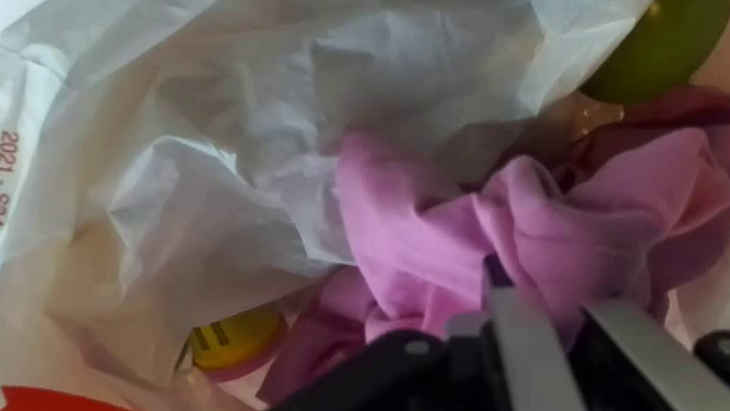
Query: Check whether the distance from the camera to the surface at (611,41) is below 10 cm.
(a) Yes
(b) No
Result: (b)
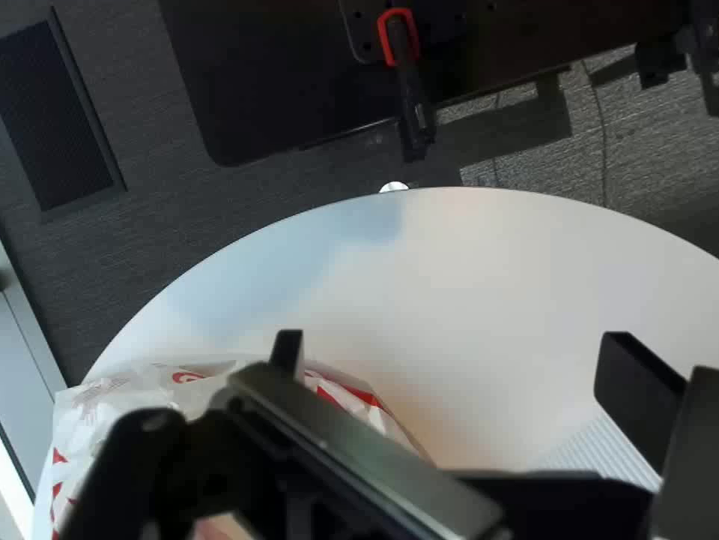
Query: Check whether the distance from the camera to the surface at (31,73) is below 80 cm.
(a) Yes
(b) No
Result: (b)
